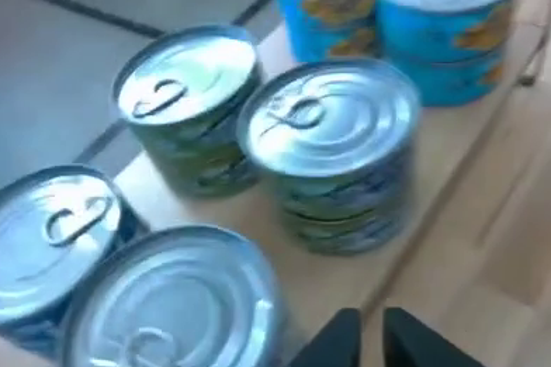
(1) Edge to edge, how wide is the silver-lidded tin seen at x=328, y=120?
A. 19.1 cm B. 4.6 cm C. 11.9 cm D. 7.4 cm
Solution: D
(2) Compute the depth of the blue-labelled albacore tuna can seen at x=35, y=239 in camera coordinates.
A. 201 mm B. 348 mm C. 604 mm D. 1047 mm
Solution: A
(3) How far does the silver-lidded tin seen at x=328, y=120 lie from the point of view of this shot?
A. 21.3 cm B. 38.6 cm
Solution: A
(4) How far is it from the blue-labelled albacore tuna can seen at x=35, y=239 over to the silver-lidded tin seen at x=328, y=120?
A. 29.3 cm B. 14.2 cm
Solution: B
